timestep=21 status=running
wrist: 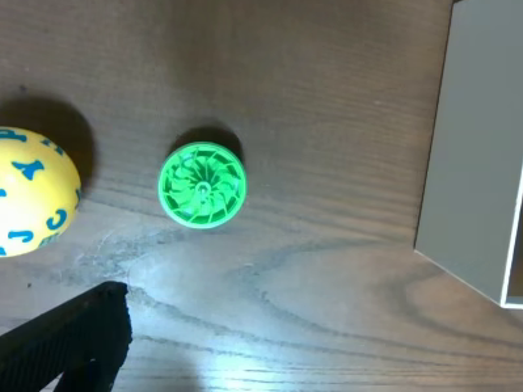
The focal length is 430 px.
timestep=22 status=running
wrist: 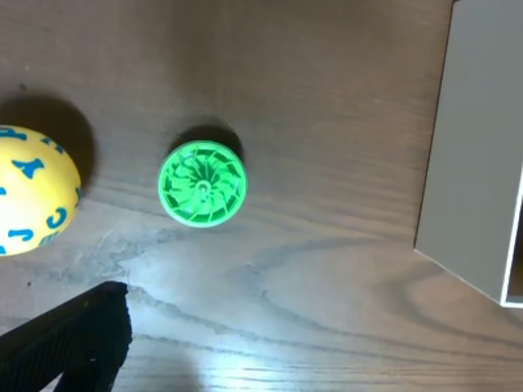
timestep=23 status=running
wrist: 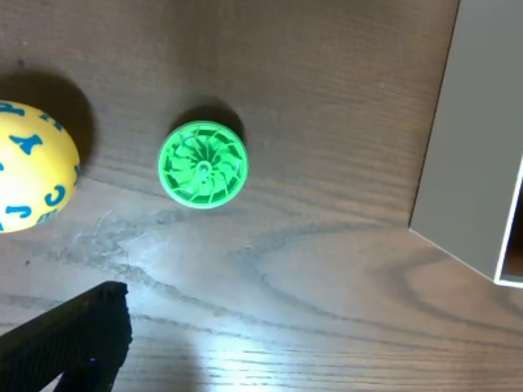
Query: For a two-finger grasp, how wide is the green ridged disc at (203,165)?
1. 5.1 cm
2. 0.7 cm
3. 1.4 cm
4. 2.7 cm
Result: 1
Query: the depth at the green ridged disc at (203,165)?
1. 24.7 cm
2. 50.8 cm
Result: 1
